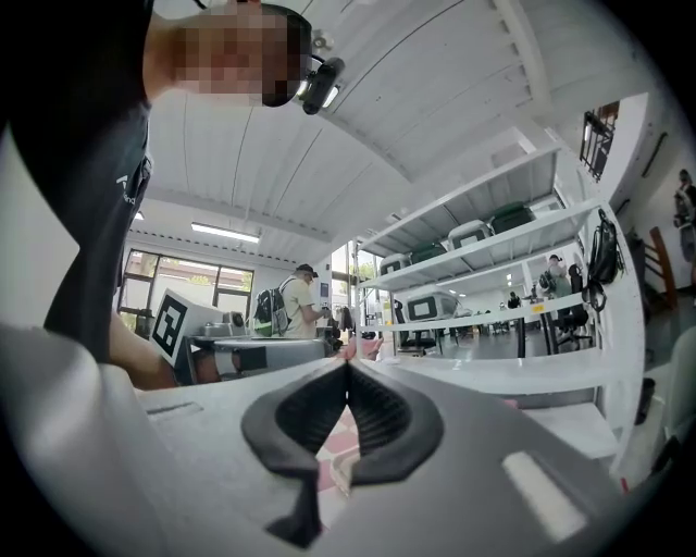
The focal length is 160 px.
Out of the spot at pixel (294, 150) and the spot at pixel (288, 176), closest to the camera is the spot at pixel (294, 150).
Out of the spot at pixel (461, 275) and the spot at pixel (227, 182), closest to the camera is the spot at pixel (461, 275).
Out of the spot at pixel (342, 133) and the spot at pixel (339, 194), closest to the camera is the spot at pixel (342, 133).
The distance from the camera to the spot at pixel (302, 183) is 7 feet.
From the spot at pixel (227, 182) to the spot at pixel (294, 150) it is 4 feet.
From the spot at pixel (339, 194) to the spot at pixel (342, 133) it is 4 feet.
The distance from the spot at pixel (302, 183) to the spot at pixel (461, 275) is 8 feet.
